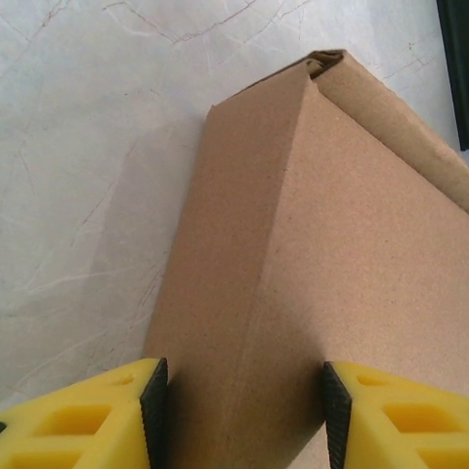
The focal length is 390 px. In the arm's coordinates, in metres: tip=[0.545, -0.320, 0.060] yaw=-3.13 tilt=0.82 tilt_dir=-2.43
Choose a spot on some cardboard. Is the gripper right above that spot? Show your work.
Cardboard: pixel (339, 236)
Going straight down, the gripper lands at: (244, 380)
Error right in the image ≈ 0.019 m
Error up in the image ≈ 0.035 m
Image right, in the arm's axes = (cos(yaw), sin(yaw)) = (cos(-3.13), sin(-3.13)) = (-1.000, -0.012)
Image up, in the arm's axes = (-sin(yaw), cos(yaw)) = (0.012, -1.000)
Move = error right × image right + error up × image up = 0.019 × (-1.000, -0.012) + 0.035 × (0.012, -1.000) = (-0.019, -0.035) m
Goal = tip + move = (0.545, -0.320) + (-0.019, -0.035) = (0.526, -0.355) m
Distance to move = √((-0.019)² + (-0.035)²) = 0.040 m
Lined up (within 0.02 m)? 0.040 ≥ 0.02, so no
